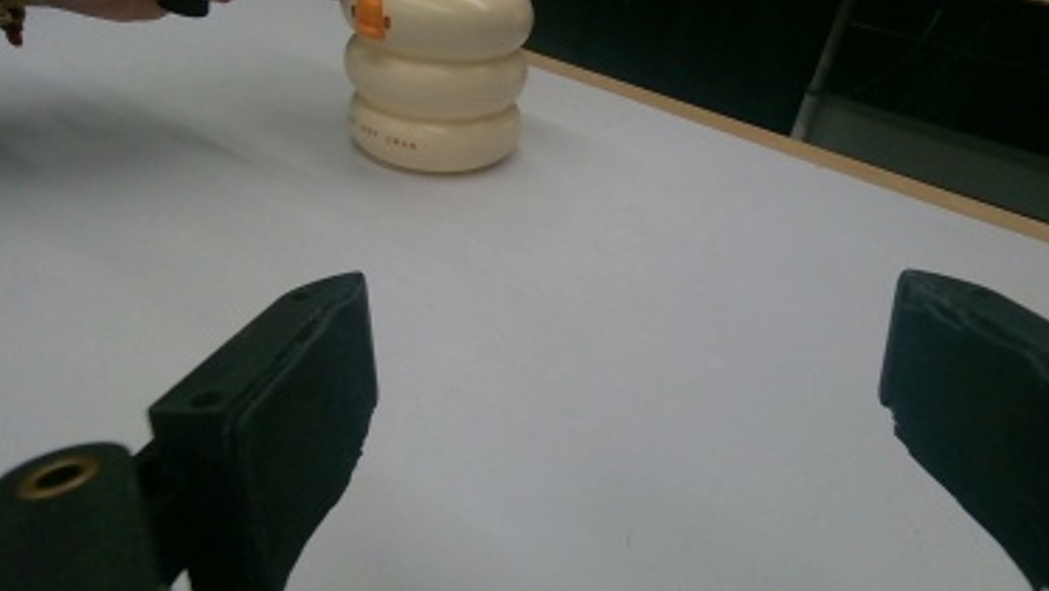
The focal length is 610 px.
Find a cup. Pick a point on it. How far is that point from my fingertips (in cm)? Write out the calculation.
Where the fingertips would meet: pixel (620, 297), depth ≈ 11.2 cm
Cup: pixel (434, 57), depth ≈ 31.0 cm
Forward = object depth − fingertip depth = 31.0 − 11.2 = 19.8 cm
Right of the fingertips ≈ -7.9 cm
Down from the fingertips ≈ -11.0 cm
Total distance = √(forward² + right² + down²) = √(19.8² + (-7.9)² + (-11.0)²) = 24.0 cm
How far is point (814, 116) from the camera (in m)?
1.695
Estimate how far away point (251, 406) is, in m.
0.061
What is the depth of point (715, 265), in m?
0.313
